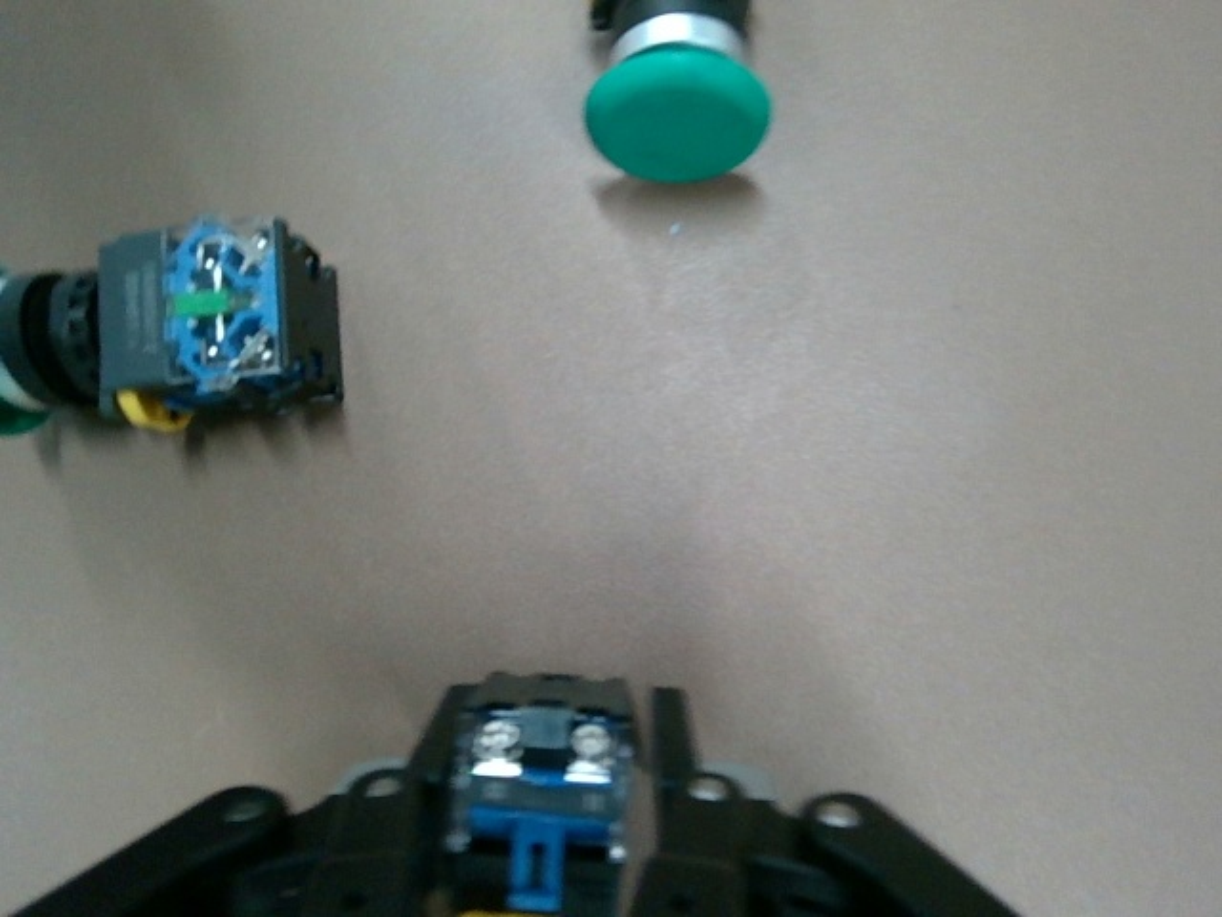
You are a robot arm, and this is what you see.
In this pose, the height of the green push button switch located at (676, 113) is 3.7 cm.
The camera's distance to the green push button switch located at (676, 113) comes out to 14.6 cm.
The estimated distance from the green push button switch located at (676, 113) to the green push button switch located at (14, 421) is 15.9 cm.
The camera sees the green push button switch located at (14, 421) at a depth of 16.3 cm.
